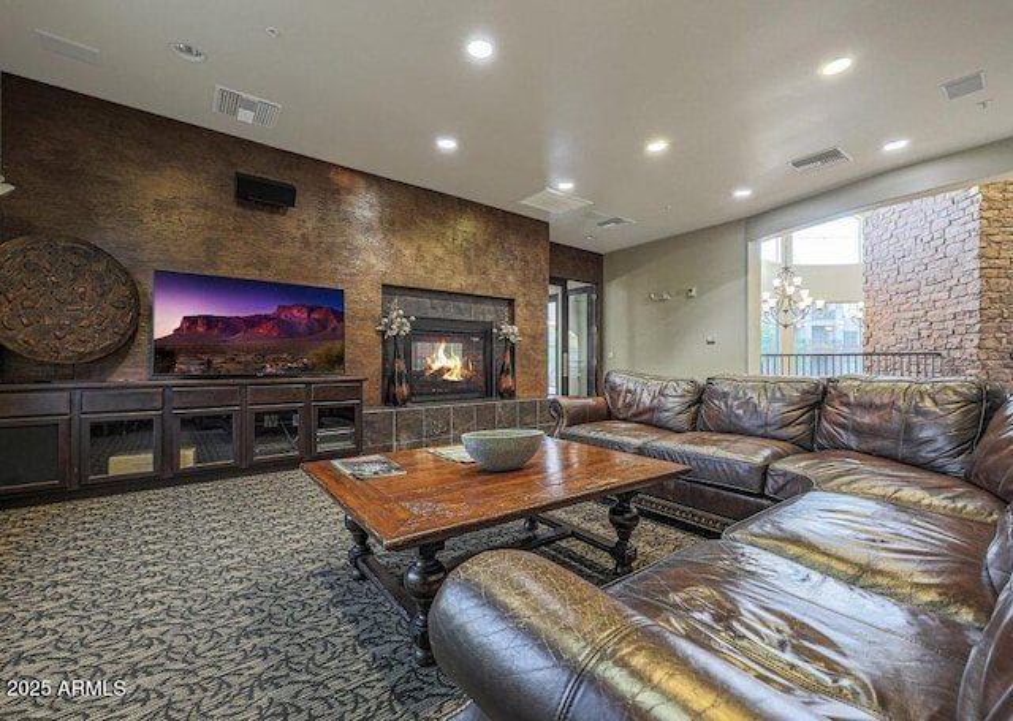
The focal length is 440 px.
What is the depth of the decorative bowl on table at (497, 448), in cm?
192.2
